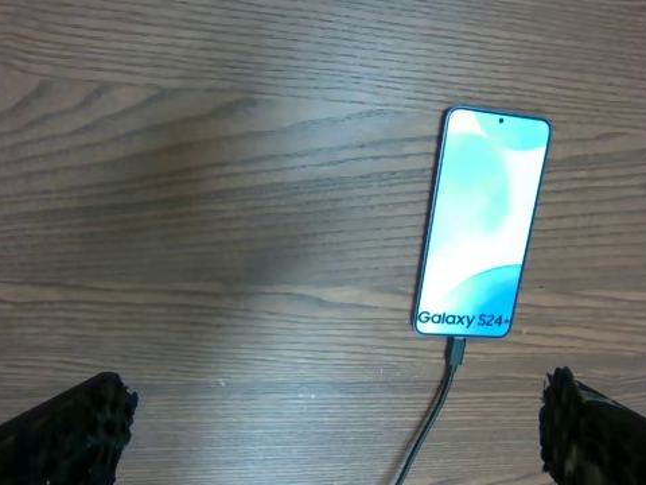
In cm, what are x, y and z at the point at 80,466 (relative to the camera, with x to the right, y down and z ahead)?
(-4.6, 4.2, 8.4)

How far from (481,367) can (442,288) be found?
0.258 feet

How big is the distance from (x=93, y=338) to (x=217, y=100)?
0.174m

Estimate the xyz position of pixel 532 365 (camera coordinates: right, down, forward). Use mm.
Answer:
(165, 97, 336)

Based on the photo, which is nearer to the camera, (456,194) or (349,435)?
(456,194)

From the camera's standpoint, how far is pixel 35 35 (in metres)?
0.250

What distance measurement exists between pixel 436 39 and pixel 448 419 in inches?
10.88

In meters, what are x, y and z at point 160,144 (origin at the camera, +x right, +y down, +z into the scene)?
(-0.098, -0.059, 0.270)

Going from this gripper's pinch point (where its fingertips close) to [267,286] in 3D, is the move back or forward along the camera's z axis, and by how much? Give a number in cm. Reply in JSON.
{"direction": "forward", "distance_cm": 20.2}

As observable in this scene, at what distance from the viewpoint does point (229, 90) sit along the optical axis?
267 mm

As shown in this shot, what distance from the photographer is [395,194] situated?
0.293m

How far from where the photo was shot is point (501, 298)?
31.0cm

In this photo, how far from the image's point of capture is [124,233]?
0.915 feet

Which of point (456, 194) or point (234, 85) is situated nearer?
point (234, 85)

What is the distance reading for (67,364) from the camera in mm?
293

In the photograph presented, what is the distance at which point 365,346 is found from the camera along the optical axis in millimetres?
315

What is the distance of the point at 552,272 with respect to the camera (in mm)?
320

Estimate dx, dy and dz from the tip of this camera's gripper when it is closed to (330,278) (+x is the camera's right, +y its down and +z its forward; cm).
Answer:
(0.2, -0.9, 20.6)

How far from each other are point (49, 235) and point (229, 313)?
12.0 cm

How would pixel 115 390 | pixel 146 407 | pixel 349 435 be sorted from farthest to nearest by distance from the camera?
pixel 349 435 > pixel 146 407 > pixel 115 390

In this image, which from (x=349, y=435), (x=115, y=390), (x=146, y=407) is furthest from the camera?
(x=349, y=435)

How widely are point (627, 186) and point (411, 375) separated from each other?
21.3cm

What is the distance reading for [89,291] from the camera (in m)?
0.284

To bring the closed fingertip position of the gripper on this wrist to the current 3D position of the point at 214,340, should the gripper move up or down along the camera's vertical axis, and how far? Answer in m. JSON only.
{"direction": "down", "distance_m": 0.033}

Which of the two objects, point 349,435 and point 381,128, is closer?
point 381,128

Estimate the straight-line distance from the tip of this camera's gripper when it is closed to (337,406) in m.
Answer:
0.244

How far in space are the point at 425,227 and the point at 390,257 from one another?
0.106ft
